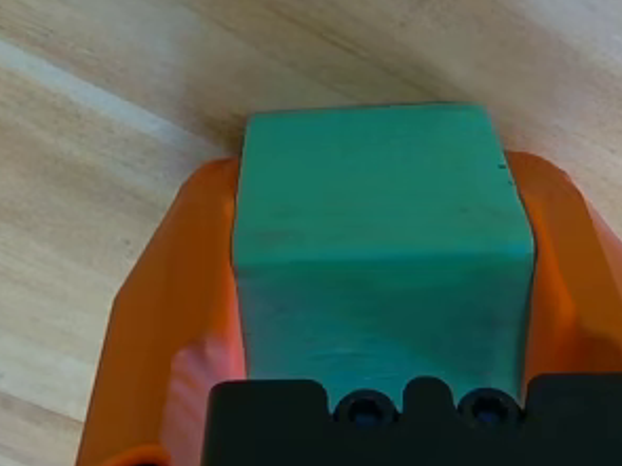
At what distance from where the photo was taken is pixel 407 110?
0.450ft

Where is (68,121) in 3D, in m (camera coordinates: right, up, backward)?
(-0.042, 0.019, -0.141)

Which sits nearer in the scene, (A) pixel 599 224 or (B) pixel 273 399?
(B) pixel 273 399

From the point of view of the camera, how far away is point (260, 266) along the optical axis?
11.0 cm

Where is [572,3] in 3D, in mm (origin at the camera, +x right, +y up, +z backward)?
(42, 37, -128)

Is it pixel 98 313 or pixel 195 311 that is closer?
pixel 195 311

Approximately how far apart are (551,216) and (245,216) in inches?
1.68

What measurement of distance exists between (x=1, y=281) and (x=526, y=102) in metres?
0.104

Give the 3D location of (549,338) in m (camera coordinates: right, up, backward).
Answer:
(0.031, -0.013, -0.109)

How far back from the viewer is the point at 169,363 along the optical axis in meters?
0.097

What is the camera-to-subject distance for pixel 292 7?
0.129m

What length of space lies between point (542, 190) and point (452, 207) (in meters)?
0.016

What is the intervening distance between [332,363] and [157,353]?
0.030 m

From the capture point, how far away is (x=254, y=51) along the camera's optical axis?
0.438 ft

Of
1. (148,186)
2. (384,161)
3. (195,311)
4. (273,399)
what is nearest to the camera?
(273,399)

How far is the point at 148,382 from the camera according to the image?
0.314ft

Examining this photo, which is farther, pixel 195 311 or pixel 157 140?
pixel 157 140

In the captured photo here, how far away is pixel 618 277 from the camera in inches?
4.15

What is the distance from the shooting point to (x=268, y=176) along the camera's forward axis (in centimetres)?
12.3

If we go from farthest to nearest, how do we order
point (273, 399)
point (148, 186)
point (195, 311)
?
point (148, 186)
point (195, 311)
point (273, 399)

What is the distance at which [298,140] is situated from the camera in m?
0.132

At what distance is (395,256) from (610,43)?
5.6cm

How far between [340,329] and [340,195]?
19 mm
